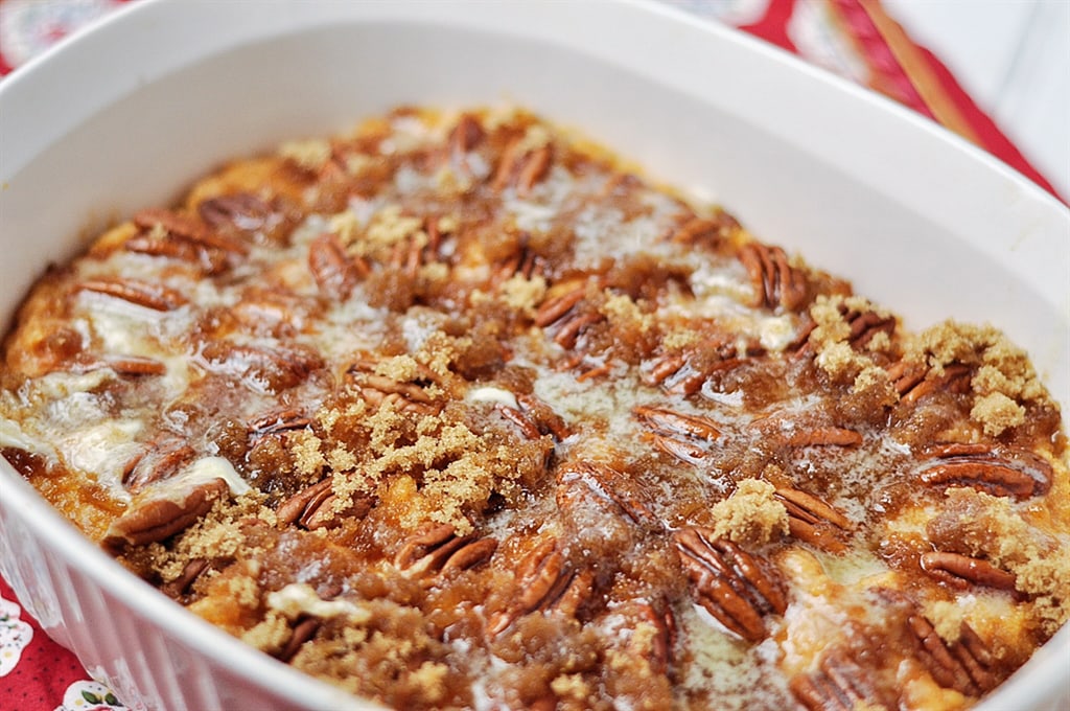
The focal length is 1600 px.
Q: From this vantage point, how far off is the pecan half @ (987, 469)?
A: 37.1 centimeters
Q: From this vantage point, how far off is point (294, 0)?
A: 47.6 centimeters
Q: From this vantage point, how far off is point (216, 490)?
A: 36.2 centimeters
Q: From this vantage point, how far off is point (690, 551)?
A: 35.3 centimeters
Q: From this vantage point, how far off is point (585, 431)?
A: 38.6 centimeters
